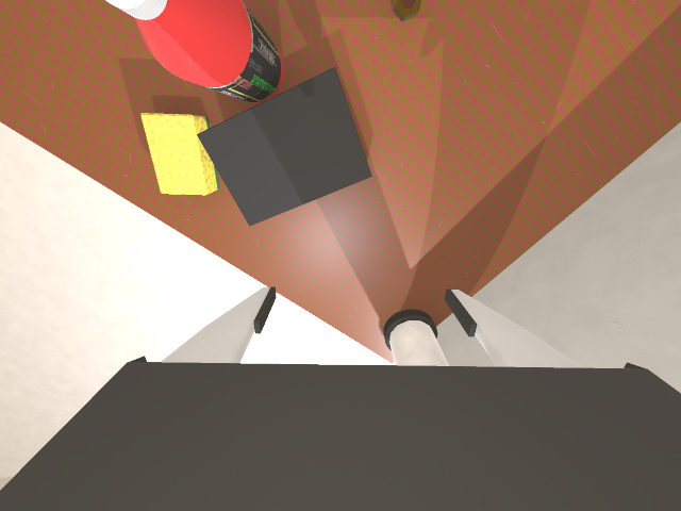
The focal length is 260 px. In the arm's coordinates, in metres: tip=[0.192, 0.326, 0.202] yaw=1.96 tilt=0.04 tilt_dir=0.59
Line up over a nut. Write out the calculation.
Nut: at (405, 12)
Going straight down, the gripper lands at: (347, 190)
Error right in the image ≈ 0.055 m
Error up in the image ≈ 0.184 m
Image right, in the arm's axes = (cos(yaw), sin(yaw)) = (cos(1.96), sin(1.96)) = (-0.379, 0.925)
Image up, in the arm's axes = (-sin(yaw), cos(yaw)) = (-0.925, -0.379)
Move = error right × image right + error up × image up = 0.055 × (-0.379, 0.925) + 0.184 × (-0.925, -0.379) = (-0.191, -0.019) m
Goal = tip + move = (0.192, 0.326) + (-0.191, -0.019) = (0.001, 0.307) m
Length of the move = √((-0.191)² + (-0.019)²) = 0.192 m
Lined up before moving (within 0.02 m)? 0.192 ≥ 0.02, so no
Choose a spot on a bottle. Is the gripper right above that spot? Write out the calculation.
Bottle: at (210, 45)
Going straight down, the gripper lands at: (347, 190)
Error right in the image ≈ -0.093 m
Error up in the image ≈ 0.119 m
Image right, in the arm's axes = (cos(yaw), sin(yaw)) = (cos(1.96), sin(1.96)) = (-0.379, 0.925)
Image up, in the arm's axes = (-sin(yaw), cos(yaw)) = (-0.925, -0.379)
Move = error right × image right + error up × image up = -0.093 × (-0.379, 0.925) + 0.119 × (-0.925, -0.379) = (-0.075, -0.131) m
Goal = tip + move = (0.192, 0.326) + (-0.075, -0.131) = (0.117, 0.195) m
Length of the move = √((-0.075)² + (-0.131)²) = 0.151 m
Lined up (within 0.02 m)? 0.151 ≥ 0.02, so no
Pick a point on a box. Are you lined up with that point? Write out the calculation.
Box: at (288, 149)
Going straight down, the gripper lands at: (347, 190)
Error right in the image ≈ -0.062 m
Error up in the image ≈ 0.056 m
Image right, in the arm's axes = (cos(yaw), sin(yaw)) = (cos(1.96), sin(1.96)) = (-0.379, 0.925)
Image up, in the arm's axes = (-sin(yaw), cos(yaw)) = (-0.925, -0.379)
Move = error right × image right + error up × image up = -0.062 × (-0.379, 0.925) + 0.056 × (-0.925, -0.379) = (-0.028, -0.079) m
Goal = tip + move = (0.192, 0.326) + (-0.028, -0.079) = (0.164, 0.247) m
Length of the move = √((-0.028)² + (-0.079)²) = 0.084 m
Lined up (within 0.02 m)? 0.084 ≥ 0.02, so no
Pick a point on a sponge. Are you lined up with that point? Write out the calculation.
Sponge: at (180, 153)
Going straight down, the gripper lands at: (347, 190)
Error right in the image ≈ -0.195 m
Error up in the image ≈ 0.047 m
Image right, in the arm's axes = (cos(yaw), sin(yaw)) = (cos(1.96), sin(1.96)) = (-0.379, 0.925)
Image up, in the arm's axes = (-sin(yaw), cos(yaw)) = (-0.925, -0.379)
Move = error right × image right + error up × image up = -0.195 × (-0.379, 0.925) + 0.047 × (-0.925, -0.379) = (0.030, -0.198) m
Goal = tip + move = (0.192, 0.326) + (0.030, -0.198) = (0.222, 0.128) m
Length of the move = √(0.030² + (-0.198)²) = 0.200 m
Lined up (within 0.02 m)? 0.200 ≥ 0.02, so no
